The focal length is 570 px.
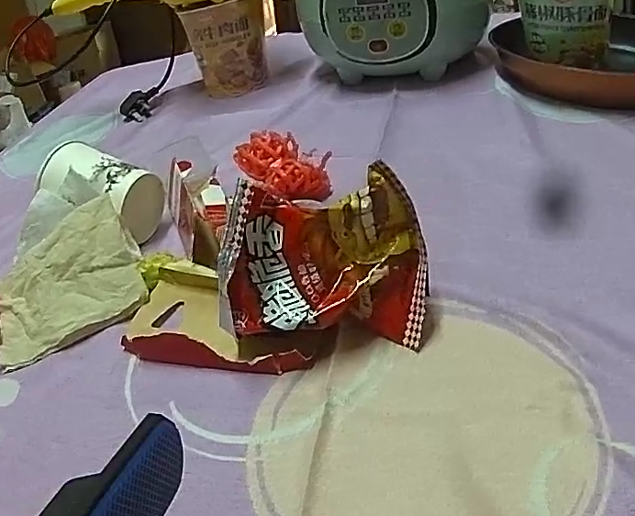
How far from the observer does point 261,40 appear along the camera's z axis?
2.043 ft

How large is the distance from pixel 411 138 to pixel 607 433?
1.011 feet

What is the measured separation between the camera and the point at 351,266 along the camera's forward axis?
26.5cm

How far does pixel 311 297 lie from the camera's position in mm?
261

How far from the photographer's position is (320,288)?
0.852 feet

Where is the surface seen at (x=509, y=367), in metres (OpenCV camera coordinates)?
(0.086, 0.050, 0.241)

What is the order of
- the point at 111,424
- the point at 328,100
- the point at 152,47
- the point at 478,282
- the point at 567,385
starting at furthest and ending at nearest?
the point at 152,47, the point at 328,100, the point at 478,282, the point at 111,424, the point at 567,385

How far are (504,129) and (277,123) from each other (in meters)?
0.214

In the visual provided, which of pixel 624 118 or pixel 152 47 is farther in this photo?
pixel 152 47

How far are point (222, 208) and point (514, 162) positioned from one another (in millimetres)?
213

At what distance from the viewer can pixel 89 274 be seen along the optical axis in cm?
33.5

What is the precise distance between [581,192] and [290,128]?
0.276 meters

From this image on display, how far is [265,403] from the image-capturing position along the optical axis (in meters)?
0.255

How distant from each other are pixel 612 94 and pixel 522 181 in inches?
6.06

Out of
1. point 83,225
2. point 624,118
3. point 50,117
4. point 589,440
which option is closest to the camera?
point 589,440

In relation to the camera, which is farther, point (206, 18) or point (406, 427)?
point (206, 18)

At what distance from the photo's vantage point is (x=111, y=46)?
223.6 cm

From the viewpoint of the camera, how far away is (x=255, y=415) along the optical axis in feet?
0.822

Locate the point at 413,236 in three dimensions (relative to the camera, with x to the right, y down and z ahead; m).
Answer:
(0.045, -0.010, 0.266)

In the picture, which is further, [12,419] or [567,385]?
[12,419]

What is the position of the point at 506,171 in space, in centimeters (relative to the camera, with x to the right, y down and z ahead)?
(13.3, -6.2, 38.2)

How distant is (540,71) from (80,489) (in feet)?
1.589

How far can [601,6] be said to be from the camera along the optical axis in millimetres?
433
